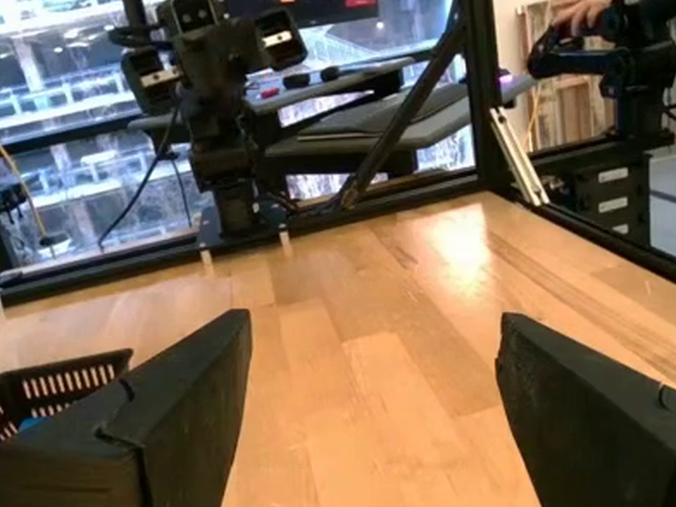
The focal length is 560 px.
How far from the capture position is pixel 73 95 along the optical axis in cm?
307.8

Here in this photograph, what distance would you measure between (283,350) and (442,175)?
457 millimetres

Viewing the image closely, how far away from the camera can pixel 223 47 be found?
0.534m

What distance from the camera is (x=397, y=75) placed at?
1.433 meters

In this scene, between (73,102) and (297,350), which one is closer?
(297,350)

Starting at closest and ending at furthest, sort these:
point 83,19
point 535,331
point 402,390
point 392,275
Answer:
point 535,331 < point 402,390 < point 392,275 < point 83,19

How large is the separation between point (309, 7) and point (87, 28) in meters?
2.256

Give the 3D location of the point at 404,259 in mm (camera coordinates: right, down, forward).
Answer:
(74, 6, 632)

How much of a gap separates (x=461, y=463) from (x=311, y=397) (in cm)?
12.8

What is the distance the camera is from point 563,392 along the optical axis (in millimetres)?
82

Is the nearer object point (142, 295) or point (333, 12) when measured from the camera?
point (142, 295)

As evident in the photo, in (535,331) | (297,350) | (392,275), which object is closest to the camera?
(535,331)

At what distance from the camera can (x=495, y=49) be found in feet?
2.429

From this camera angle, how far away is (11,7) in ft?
9.420

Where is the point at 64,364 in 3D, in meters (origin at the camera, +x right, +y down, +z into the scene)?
(-0.213, 0.086, 0.427)

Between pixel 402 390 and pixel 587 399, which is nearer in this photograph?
pixel 587 399

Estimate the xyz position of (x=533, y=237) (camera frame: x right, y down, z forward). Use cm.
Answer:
(21.6, -1.8, 62.4)

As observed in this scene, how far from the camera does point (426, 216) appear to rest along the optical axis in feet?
2.462

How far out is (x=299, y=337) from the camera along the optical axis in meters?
0.510

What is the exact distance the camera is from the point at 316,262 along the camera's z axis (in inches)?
26.35

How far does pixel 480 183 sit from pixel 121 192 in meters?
2.934

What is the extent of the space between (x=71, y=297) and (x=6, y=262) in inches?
66.78

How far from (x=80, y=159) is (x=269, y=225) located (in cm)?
286.6
